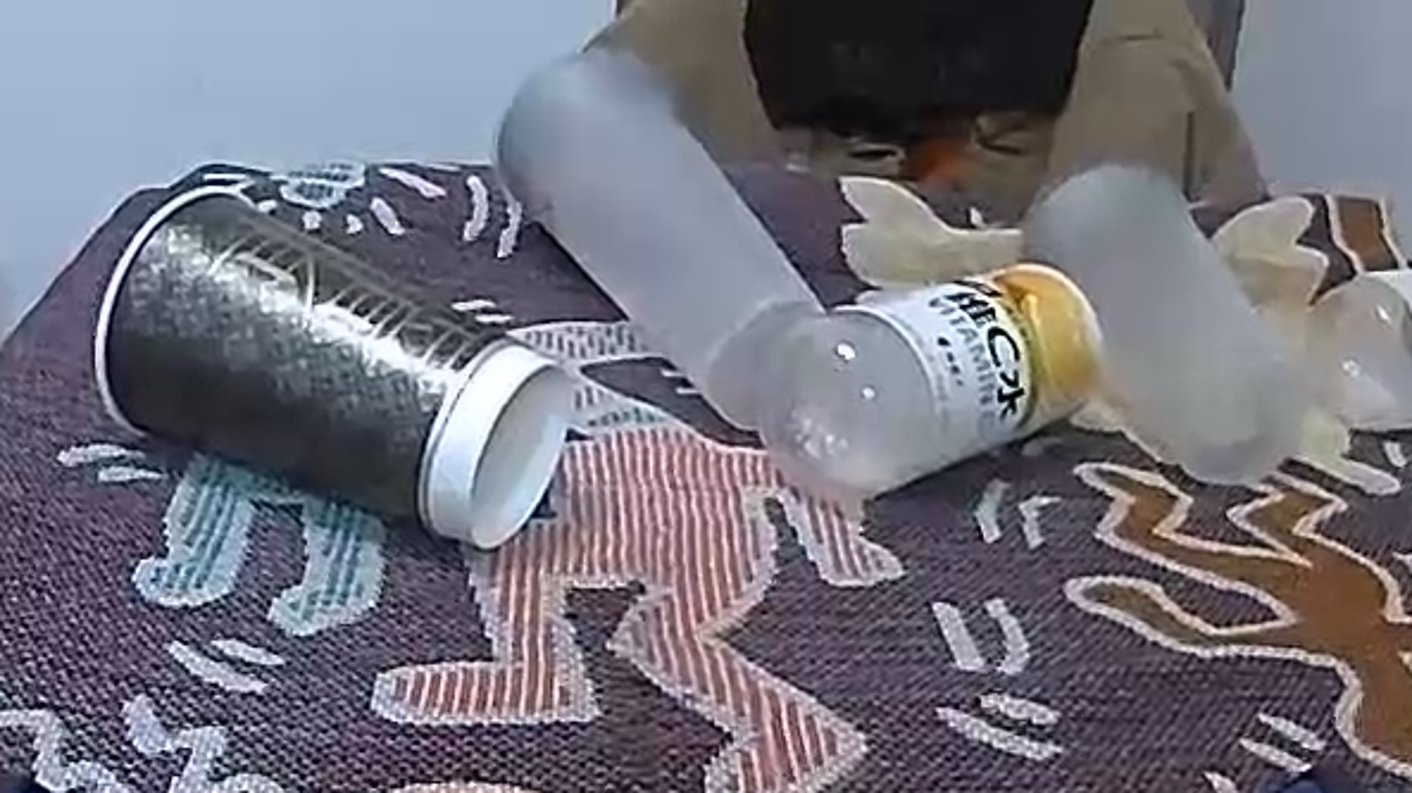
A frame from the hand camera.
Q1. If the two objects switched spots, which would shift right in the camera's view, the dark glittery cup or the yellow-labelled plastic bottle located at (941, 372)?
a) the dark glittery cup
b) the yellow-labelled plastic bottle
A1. a

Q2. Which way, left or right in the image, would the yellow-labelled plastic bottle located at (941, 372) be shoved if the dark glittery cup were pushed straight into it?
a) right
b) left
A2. a

